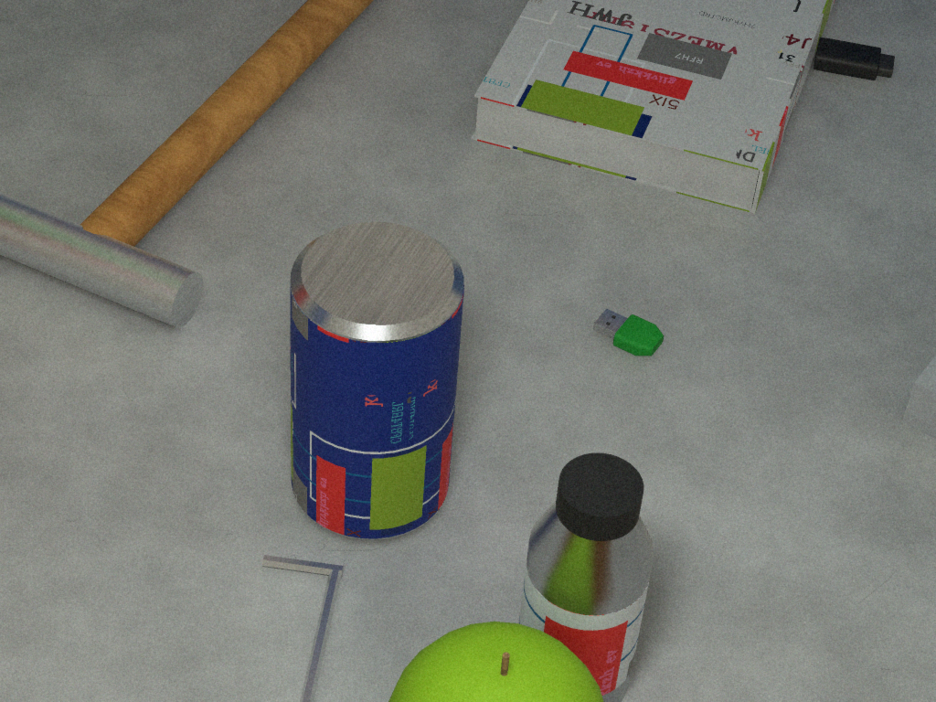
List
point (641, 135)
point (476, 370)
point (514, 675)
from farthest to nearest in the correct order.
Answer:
point (641, 135), point (476, 370), point (514, 675)

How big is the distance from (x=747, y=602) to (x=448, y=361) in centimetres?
16.1

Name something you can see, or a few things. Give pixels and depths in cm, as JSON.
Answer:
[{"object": "bottle", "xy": [591, 568], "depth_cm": 70.3}, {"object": "can", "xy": [373, 377], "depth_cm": 74.8}]

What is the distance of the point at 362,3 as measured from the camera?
1.062m

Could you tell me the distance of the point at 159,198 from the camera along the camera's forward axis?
93.3cm

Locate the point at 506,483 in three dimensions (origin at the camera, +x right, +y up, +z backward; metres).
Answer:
(0.016, -0.056, -0.846)

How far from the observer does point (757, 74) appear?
1.016 meters

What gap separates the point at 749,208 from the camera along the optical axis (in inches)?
38.66

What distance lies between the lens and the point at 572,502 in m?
0.693

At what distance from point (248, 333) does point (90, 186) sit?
128mm

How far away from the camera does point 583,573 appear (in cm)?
70.5

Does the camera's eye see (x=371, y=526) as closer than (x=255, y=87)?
Yes

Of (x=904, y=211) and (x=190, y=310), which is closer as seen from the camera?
(x=190, y=310)

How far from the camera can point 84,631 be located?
2.554 feet

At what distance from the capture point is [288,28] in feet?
3.361

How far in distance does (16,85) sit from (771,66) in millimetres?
385

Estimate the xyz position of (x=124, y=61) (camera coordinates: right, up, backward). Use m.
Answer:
(-0.178, 0.150, -1.038)
